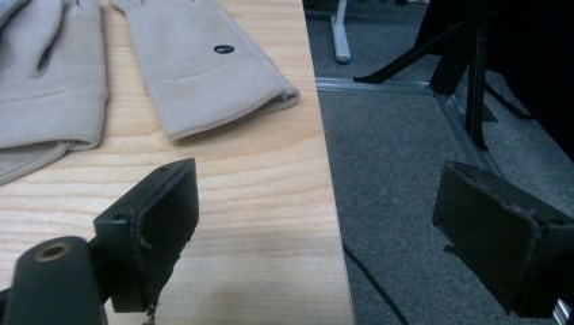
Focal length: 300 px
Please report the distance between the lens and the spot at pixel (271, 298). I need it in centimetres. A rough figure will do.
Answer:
11 centimetres.
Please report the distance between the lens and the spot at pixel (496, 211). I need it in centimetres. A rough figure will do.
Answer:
7 centimetres.
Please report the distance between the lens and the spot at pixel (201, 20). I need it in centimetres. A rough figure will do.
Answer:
23 centimetres.
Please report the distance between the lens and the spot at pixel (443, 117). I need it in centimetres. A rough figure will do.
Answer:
119 centimetres.
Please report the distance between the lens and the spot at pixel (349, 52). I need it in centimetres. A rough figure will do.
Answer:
153 centimetres.
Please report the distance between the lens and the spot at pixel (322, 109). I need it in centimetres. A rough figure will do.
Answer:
119 centimetres.
